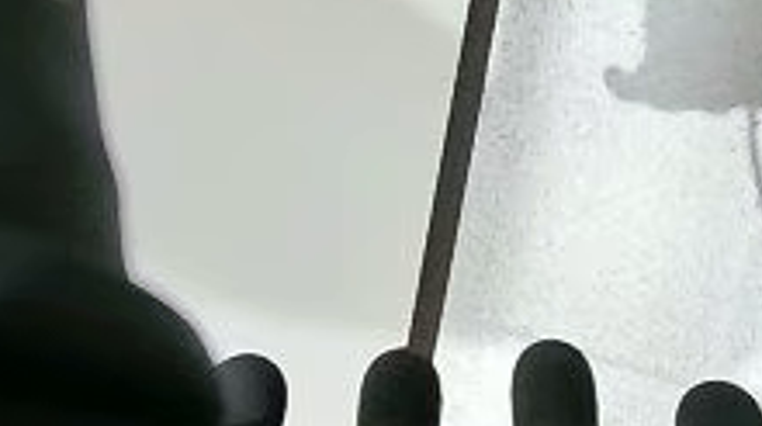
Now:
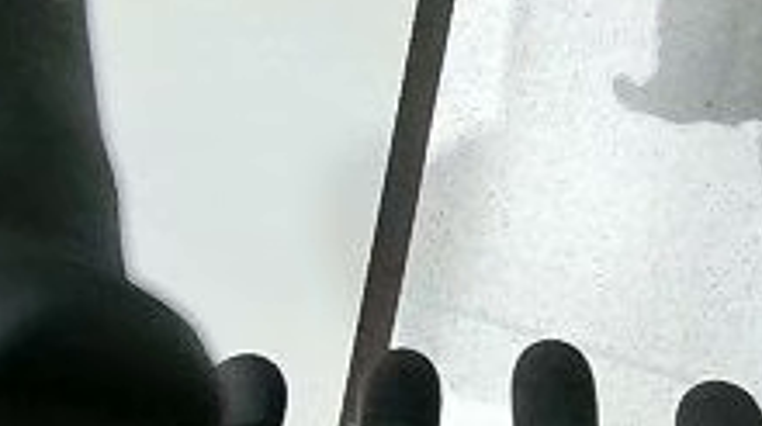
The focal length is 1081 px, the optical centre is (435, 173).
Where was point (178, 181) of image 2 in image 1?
[242, 213]
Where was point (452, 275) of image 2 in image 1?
[496, 294]
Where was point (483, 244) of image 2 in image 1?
[527, 263]
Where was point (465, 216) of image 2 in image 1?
[509, 235]
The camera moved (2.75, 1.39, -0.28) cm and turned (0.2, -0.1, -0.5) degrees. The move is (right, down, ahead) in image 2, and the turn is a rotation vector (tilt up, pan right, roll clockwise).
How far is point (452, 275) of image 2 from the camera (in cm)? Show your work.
Same point in image 1: (496, 294)
Lens distortion: small
With the camera's turn undone = (496, 294) rotated by (-0.2, 0.1, 0.5) degrees = (497, 298)
Parallax in x = 497 - 452 = 45 px
Pixels from centre = 497 - 435 = 62 px
Depth = (focal length * move right - pixels from centre * move ahead) / parallax = (1081 * 2.75 - 62 * (-0.28)) / 45 = (2972.75 - (-17.36)) / 45 = 2990.11 / 45 = 66.4 cm
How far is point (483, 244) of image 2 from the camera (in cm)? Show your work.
Same point in image 1: (527, 263)
Lens distortion: small
With the camera's turn undone = (527, 263) rotated by (-0.2, 0.1, 0.5) degrees = (528, 268)
Parallax in x = 528 - 483 = 45 px
Pixels from centre = 528 - 435 = 93 px
Depth = (focal length * move right - pixels from centre * move ahead) / parallax = (1081 * 2.75 - 93 * (-0.28)) / 45 = (2972.75 - (-26.04)) / 45 = 2998.79 / 45 = 66.6 cm
